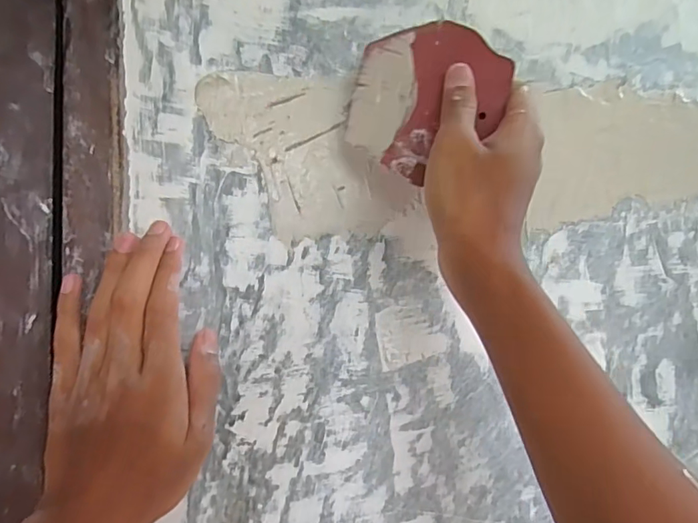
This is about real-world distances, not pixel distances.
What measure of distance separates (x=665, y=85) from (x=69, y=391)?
52.7 centimetres

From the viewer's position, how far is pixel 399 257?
354 mm

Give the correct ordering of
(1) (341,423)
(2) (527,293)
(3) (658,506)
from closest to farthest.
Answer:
(3) (658,506)
(2) (527,293)
(1) (341,423)

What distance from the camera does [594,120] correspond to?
41.4cm

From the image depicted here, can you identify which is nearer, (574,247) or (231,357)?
(231,357)

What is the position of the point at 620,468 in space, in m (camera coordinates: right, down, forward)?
(0.114, 0.087, 0.201)

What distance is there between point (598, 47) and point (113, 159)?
1.289 feet

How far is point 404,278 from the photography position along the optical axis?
0.356 metres

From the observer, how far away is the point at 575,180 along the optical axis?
40.6 centimetres

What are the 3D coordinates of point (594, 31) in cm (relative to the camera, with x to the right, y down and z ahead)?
(20.7, -19.4, 41.4)

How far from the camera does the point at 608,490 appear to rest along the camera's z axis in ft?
0.658

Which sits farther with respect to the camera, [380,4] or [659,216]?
[659,216]

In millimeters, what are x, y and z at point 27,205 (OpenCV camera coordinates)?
(-197, -34, 310)

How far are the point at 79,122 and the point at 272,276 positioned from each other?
0.504ft

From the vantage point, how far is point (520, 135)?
0.266 m

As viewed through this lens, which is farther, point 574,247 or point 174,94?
point 574,247

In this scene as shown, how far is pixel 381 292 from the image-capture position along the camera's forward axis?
349mm

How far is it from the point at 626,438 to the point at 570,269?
0.217 metres

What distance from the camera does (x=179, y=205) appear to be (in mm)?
305

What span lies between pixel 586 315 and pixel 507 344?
202mm

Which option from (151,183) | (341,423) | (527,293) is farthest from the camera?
(341,423)

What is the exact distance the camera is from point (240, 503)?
1.021ft

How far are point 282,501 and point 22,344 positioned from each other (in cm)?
18.9
